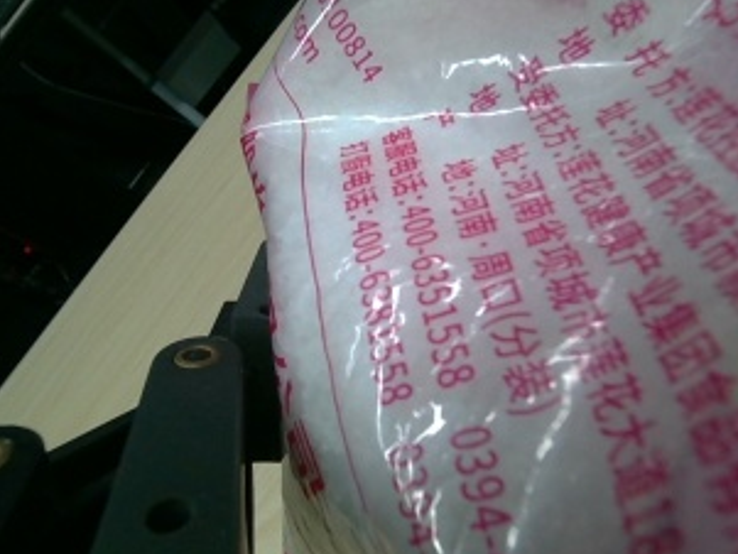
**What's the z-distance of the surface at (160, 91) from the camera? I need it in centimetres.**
Around 153.6 cm.

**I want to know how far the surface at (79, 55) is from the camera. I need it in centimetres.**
Somewhere near 150.2 cm.

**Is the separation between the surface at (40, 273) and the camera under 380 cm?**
yes

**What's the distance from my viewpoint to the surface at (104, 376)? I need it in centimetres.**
Roughly 36.7 cm.

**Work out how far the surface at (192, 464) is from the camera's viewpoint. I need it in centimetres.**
5.5 cm from the camera.

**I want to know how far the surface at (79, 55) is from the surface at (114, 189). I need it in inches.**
Roughly 15.9 in in a straight line.

